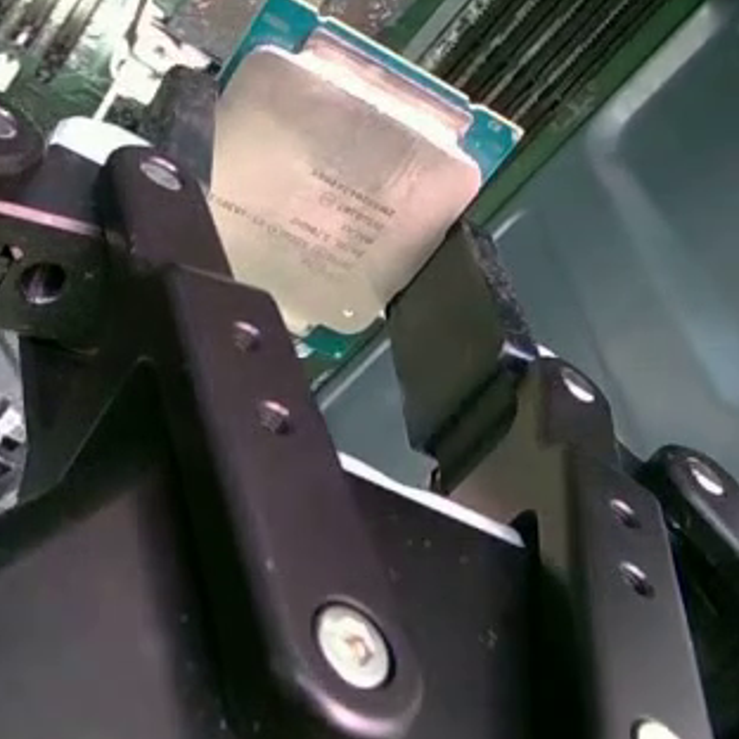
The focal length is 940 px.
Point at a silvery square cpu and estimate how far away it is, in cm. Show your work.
Location: (339, 181)
Endpoints: (213, 114), (435, 247)
Size in pixels = sqrt((435 - 213)^2 + (247 - 114)^2) = 259 px
Actual size ≈ 4.2 cm
Distance = focal length * actual size / size in pixels = 940 * 4.2 / 259 = 15.2 cm
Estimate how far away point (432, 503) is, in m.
0.09
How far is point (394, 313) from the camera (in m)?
0.16
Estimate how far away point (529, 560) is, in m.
0.09
